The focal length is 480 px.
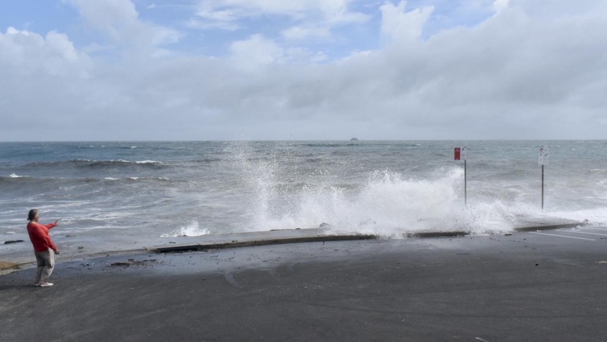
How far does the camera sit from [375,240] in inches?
444

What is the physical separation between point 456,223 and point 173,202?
12.9 m

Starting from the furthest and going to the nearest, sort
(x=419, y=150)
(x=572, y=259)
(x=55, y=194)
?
(x=419, y=150) → (x=55, y=194) → (x=572, y=259)

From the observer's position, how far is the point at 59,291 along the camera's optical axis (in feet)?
24.1

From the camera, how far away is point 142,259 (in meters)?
9.59

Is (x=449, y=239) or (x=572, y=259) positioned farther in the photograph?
(x=449, y=239)

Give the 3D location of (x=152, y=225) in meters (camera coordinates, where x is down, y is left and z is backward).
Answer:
(1.75, 4.86, -15.54)

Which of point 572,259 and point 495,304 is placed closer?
point 495,304

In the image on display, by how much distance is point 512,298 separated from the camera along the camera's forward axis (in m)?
6.57

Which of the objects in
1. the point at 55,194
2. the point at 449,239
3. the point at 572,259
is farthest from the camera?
the point at 55,194

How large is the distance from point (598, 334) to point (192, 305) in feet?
15.9

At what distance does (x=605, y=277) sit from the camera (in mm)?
7457

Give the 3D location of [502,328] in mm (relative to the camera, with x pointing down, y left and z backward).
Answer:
(1779, -2250, -5445)

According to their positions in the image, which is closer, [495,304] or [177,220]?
[495,304]

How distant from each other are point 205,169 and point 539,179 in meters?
25.2

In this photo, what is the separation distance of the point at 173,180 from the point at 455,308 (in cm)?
2772

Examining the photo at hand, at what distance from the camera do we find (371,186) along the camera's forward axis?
17266 mm

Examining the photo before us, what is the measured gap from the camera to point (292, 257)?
9.45 meters

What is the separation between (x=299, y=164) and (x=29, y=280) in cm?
3800

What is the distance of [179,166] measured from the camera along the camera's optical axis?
152 ft

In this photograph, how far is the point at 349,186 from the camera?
27078mm

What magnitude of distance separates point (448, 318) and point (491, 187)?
877 inches

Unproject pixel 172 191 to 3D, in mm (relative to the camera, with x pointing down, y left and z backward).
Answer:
(1094, 6957, -25609)
